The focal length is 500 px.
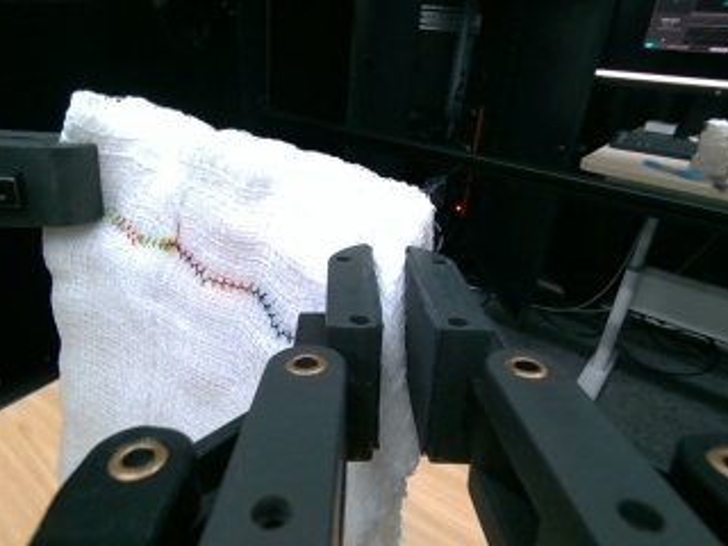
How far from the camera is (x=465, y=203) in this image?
1.97 m

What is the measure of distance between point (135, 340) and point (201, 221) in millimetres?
42

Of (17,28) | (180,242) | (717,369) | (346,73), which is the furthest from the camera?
(717,369)

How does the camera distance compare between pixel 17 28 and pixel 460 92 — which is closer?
pixel 17 28

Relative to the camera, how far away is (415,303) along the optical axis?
90mm

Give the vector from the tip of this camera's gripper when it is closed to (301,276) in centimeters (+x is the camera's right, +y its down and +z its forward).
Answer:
(-2.0, -0.6, 0.5)

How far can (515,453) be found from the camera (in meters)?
0.06

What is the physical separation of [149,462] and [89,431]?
0.13 meters

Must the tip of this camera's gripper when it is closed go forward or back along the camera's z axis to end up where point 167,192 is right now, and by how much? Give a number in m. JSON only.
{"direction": "forward", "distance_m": 0.026}

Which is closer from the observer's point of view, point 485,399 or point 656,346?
point 485,399

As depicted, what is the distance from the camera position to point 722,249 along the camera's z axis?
1.54m

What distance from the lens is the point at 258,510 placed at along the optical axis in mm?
45

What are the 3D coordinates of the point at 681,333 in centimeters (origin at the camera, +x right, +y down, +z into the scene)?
(115.3, 21.9, 182.8)

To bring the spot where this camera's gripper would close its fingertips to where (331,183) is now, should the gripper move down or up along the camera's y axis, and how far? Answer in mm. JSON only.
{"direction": "up", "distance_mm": 30}

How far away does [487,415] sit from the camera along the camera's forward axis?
7.1 centimetres

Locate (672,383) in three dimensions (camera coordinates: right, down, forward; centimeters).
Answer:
(96.9, 34.7, 157.9)

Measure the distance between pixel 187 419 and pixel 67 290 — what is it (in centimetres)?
5.4

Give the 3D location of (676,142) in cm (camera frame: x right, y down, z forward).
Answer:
(74.0, -31.0, 118.8)

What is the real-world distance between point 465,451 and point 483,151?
1878 millimetres

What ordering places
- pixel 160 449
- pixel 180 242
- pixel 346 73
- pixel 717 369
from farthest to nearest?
pixel 717 369 → pixel 346 73 → pixel 180 242 → pixel 160 449

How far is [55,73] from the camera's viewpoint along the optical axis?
106.7cm

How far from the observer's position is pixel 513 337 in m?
1.76

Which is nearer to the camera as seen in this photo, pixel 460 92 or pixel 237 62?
pixel 237 62

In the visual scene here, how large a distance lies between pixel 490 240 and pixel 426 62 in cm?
67.4

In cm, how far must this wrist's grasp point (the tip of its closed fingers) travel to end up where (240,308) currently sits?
4.0

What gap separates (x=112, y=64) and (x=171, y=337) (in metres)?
1.26

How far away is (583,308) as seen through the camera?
1.87 meters
